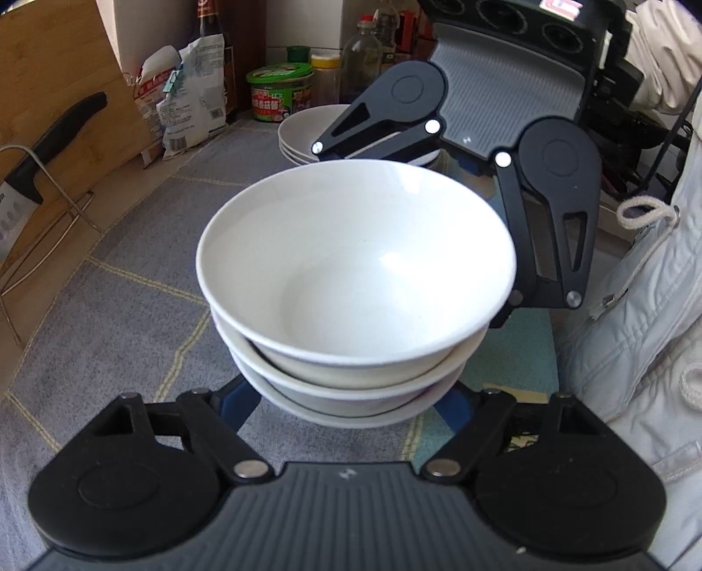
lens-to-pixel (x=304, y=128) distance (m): 0.353
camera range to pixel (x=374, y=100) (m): 0.155
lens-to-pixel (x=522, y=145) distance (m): 0.121
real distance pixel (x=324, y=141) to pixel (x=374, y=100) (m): 0.037
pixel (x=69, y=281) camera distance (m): 0.227
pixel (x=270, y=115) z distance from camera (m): 0.435
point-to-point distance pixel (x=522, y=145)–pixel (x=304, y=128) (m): 0.298
